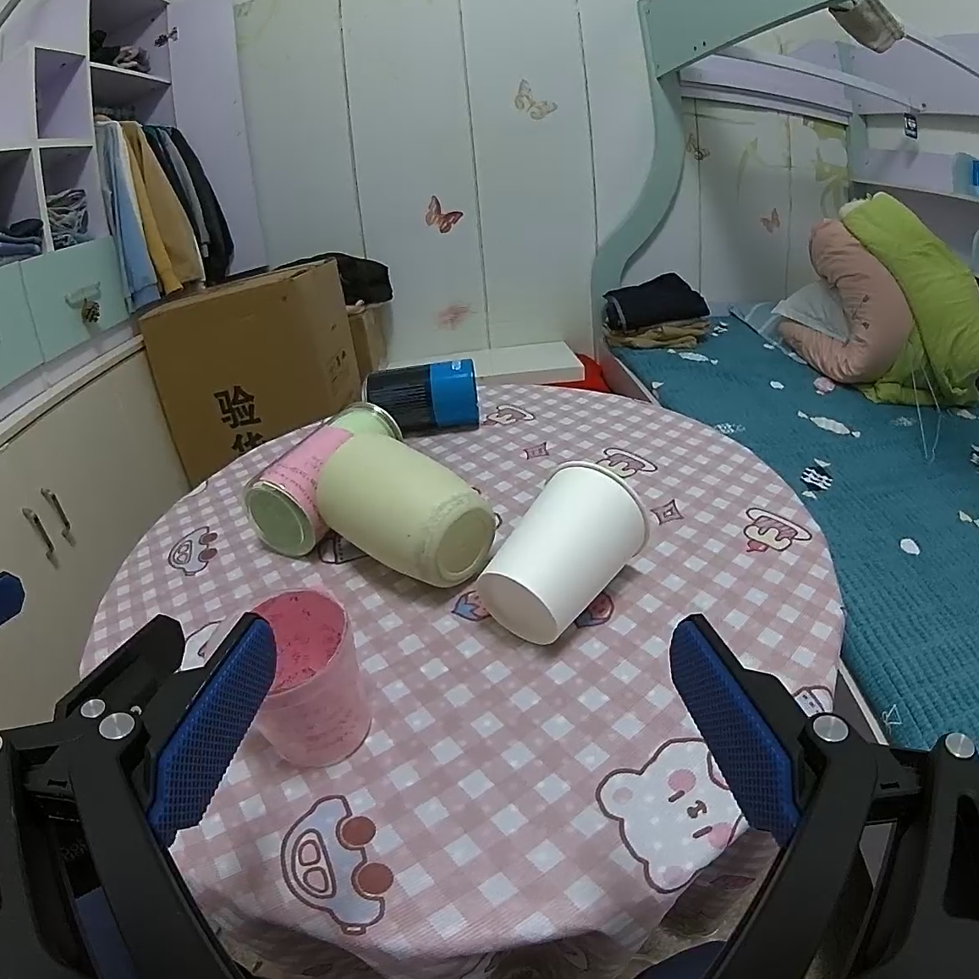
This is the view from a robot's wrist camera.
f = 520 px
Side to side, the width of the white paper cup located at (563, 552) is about 2.3 in.
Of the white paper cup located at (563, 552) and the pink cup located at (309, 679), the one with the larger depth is the white paper cup.
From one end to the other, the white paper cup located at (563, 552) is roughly 4.1 in.
